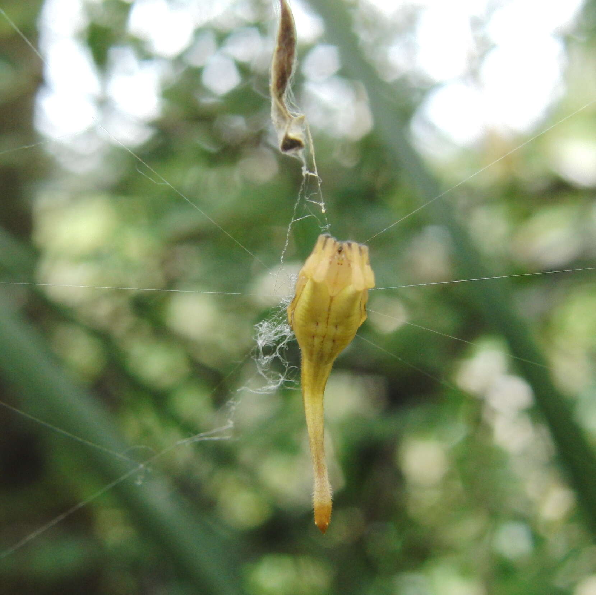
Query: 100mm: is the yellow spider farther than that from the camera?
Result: no
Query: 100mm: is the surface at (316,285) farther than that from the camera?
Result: no
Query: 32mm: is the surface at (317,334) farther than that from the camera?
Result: yes
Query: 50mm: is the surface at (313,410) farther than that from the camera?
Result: yes
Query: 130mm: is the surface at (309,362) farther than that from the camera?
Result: no
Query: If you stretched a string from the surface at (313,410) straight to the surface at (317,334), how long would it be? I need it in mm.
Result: around 7mm
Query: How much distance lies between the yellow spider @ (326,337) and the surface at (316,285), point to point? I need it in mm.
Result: around 5mm
